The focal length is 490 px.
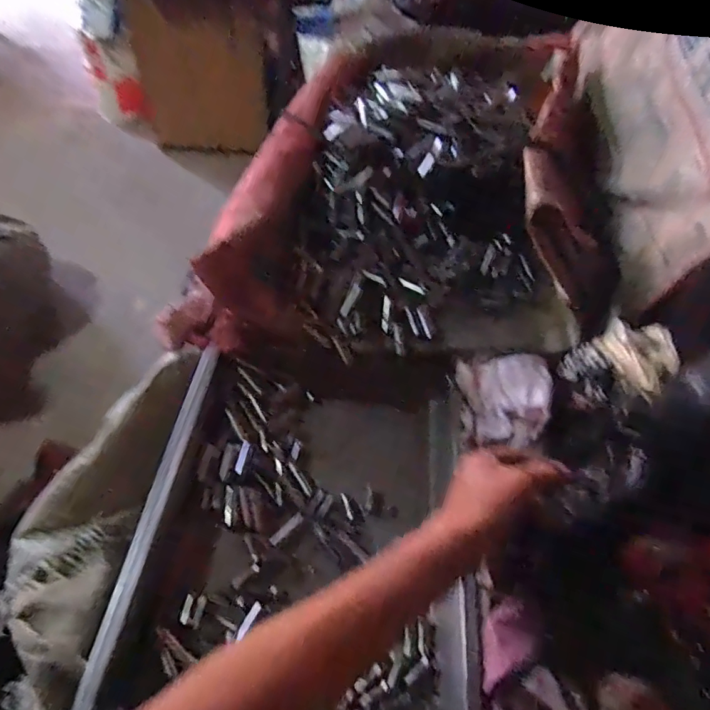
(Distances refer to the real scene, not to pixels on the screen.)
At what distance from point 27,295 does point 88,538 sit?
2.815 feet

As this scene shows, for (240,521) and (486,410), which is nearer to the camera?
(240,521)

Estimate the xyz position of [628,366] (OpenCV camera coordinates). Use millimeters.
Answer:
(209, 9, 373)

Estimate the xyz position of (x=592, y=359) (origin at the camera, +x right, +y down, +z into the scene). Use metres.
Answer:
(0.197, 0.003, 0.405)

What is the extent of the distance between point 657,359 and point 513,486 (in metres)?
0.151

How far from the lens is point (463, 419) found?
495 mm

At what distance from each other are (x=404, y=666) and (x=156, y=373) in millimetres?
356

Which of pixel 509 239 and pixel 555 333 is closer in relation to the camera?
pixel 555 333

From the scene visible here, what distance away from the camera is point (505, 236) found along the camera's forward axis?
23.13 inches

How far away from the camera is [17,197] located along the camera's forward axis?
148.0cm

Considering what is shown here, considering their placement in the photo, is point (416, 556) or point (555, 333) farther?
point (555, 333)

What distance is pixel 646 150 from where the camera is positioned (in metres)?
0.507

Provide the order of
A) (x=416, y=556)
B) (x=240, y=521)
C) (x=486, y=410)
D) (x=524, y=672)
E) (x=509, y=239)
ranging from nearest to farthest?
(x=416, y=556) < (x=524, y=672) < (x=240, y=521) < (x=486, y=410) < (x=509, y=239)

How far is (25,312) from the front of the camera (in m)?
1.109

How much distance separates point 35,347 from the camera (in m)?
1.141

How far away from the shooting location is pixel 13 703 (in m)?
0.368

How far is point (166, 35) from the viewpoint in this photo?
1.275 metres

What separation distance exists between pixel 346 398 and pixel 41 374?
93.3 cm

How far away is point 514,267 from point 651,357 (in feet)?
0.767

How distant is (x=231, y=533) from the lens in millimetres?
442

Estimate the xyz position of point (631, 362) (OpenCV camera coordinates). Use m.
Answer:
(0.211, 0.005, 0.372)

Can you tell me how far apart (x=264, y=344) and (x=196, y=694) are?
0.336m

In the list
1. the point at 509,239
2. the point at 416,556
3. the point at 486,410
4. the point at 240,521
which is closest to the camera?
the point at 416,556
